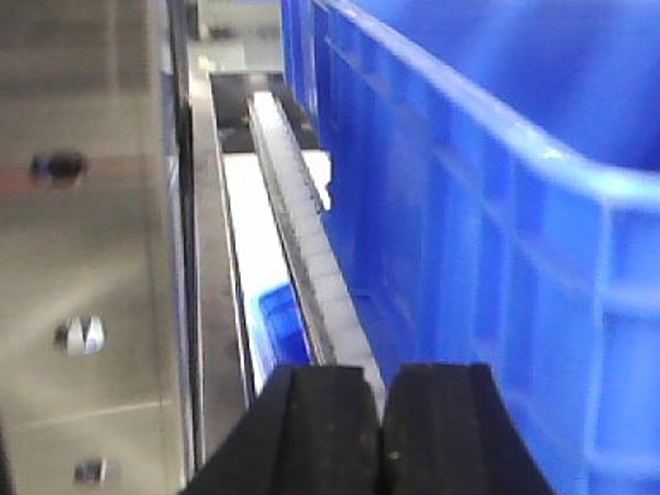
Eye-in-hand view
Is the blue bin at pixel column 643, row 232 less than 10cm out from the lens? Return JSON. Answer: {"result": false}
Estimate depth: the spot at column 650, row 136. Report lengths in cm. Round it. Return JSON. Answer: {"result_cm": 61}
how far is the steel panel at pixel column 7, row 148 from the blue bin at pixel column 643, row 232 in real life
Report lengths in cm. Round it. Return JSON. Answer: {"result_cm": 14}
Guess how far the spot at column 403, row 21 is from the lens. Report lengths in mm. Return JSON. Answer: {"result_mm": 554}
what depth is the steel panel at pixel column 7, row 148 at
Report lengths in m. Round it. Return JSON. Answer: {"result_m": 0.19}
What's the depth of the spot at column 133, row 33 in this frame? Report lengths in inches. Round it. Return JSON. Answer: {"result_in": 7}
